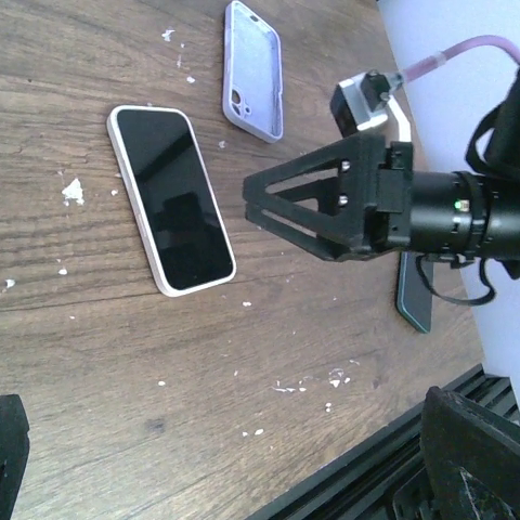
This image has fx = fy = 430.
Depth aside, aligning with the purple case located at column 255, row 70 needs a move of 4 centimetres right and 7 centimetres up.
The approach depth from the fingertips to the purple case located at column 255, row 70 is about 43 centimetres.
